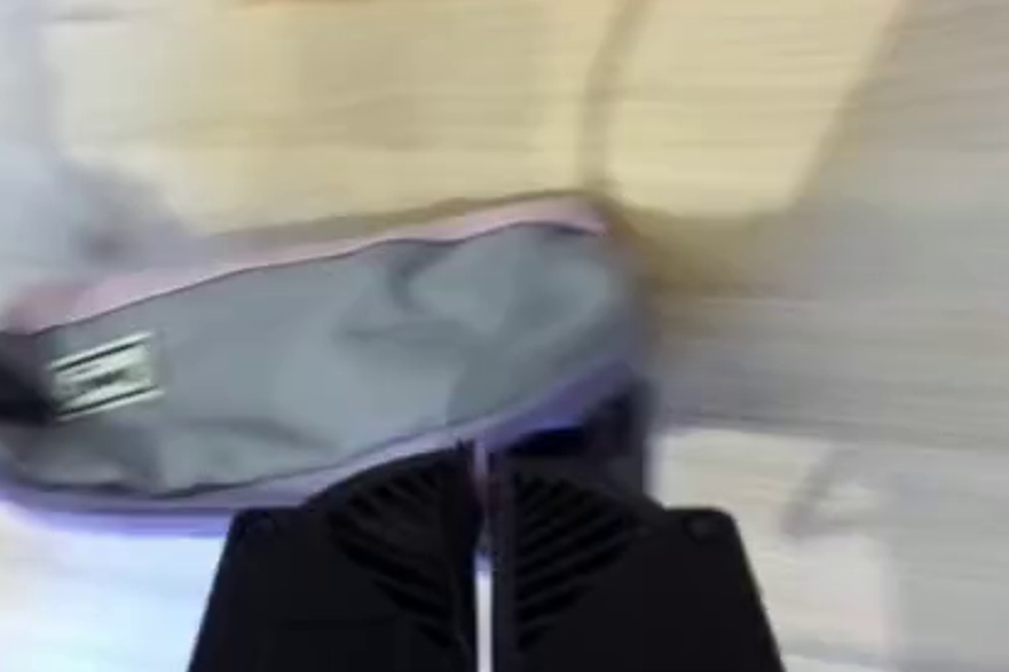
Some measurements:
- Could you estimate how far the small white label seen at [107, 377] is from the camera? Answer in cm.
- 27.8 cm.
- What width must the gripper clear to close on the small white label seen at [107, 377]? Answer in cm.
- 2.0 cm.
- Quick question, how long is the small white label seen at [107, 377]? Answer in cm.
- 3.3 cm.
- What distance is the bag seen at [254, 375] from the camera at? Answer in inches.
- 10.5 in.
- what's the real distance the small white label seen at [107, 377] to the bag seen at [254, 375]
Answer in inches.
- 2.0 in.
